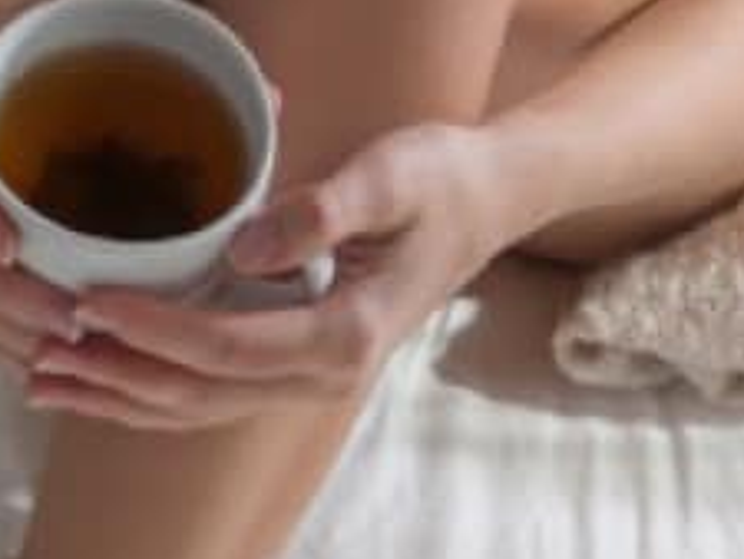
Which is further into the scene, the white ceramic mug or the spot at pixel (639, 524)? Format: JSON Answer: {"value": "spot at pixel (639, 524)"}
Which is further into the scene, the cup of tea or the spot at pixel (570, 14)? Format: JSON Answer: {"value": "spot at pixel (570, 14)"}
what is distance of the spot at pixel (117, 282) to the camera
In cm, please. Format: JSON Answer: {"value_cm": 97.2}
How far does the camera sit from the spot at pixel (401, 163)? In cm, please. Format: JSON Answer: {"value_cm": 103.0}
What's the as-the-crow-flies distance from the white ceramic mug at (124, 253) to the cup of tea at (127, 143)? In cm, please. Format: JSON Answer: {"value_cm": 4.1}
